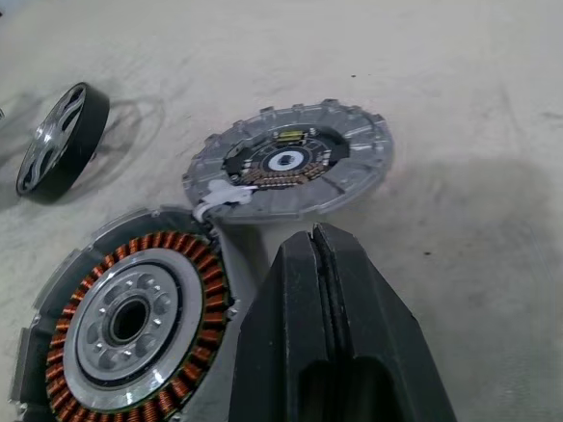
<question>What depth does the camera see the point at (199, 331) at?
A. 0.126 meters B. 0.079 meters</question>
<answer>A.</answer>
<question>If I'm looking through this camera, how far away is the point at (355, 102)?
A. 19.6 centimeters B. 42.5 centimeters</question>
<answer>A.</answer>
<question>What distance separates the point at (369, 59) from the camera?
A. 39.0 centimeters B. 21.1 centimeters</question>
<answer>B.</answer>
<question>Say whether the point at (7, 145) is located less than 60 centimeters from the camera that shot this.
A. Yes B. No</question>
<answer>A.</answer>
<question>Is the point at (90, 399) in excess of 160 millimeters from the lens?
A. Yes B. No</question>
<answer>B.</answer>
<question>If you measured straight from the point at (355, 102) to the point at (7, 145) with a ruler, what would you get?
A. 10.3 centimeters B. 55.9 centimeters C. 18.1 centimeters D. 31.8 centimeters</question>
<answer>D.</answer>
